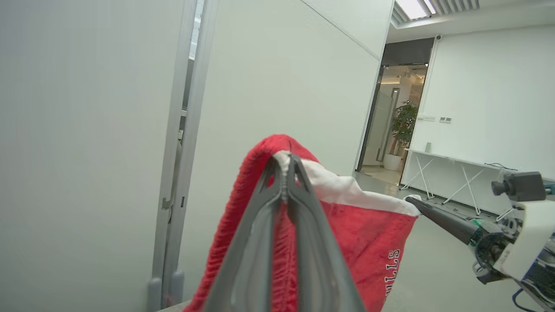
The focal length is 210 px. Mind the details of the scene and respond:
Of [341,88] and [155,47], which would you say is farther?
[341,88]

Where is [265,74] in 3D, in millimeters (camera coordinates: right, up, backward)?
(-43, 259, -733)

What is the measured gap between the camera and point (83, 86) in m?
0.445

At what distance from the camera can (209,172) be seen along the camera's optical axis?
2.235 feet

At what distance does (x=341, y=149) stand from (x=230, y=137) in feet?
2.127

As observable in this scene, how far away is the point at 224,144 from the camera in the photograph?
0.694 m

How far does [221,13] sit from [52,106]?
46.9cm

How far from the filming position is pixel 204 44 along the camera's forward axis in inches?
22.96

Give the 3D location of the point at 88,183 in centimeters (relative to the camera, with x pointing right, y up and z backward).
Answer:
(-45.3, -8.4, -48.8)

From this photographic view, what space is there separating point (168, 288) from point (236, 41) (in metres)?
0.824

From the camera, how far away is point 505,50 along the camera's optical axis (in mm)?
2776

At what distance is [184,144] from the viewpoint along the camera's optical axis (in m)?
0.615

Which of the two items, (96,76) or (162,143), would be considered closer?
(96,76)

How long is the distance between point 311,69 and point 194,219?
71.8 centimetres

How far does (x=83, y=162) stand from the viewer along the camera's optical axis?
0.472 m

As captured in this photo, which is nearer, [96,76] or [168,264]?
[96,76]

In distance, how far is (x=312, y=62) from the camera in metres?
0.858
